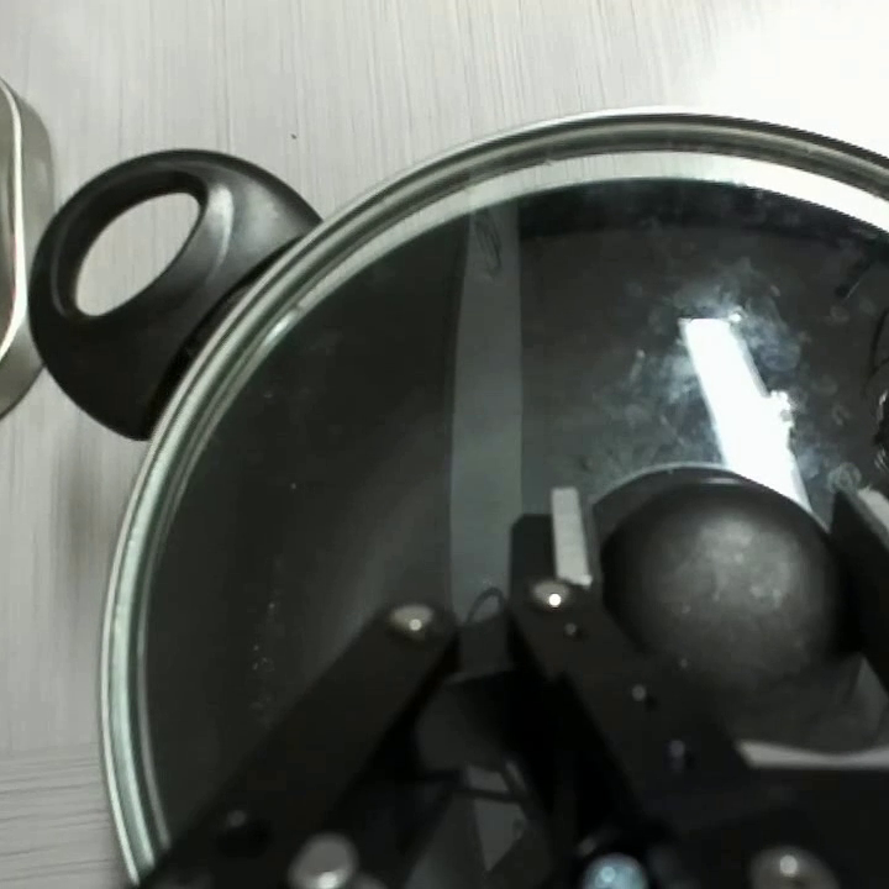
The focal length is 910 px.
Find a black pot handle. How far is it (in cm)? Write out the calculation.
Pixel: (253, 230)
Opposite edges: (56, 383), (237, 157)
Size in the image = sqrt((237 - 56)^2 + (383 - 157)^2) = 290 px
Actual size: about 7.9 cm
Distance from the camera = focal length * actual size / size in the image = 910 * 7.9 / 290 = 24.8 cm
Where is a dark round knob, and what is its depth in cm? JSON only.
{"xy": [722, 574], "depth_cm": 15.8}
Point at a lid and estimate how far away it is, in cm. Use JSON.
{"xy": [346, 409], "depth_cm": 22.5}
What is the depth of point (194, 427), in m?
0.21
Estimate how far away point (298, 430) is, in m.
0.22
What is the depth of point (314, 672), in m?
0.21
